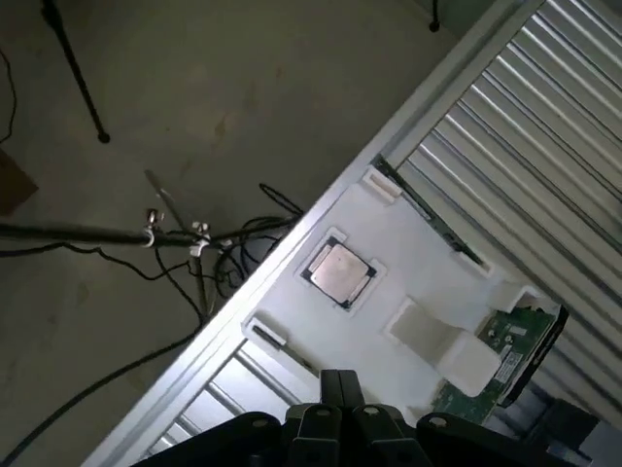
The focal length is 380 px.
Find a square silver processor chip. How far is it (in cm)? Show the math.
Position in the image: (335, 271)
Endpoints: (315, 255), (362, 290)
Apparent size = sqrt((362 - 315)^2 + (290 - 255)^2) = 59 px
Real size: about 5.2 cm
Depth = focal length * real size / apparent size = 380 * 5.2 / 59 = 33.5 cm
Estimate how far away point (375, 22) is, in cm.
126.5
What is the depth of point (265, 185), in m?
1.21
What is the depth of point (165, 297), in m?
1.19
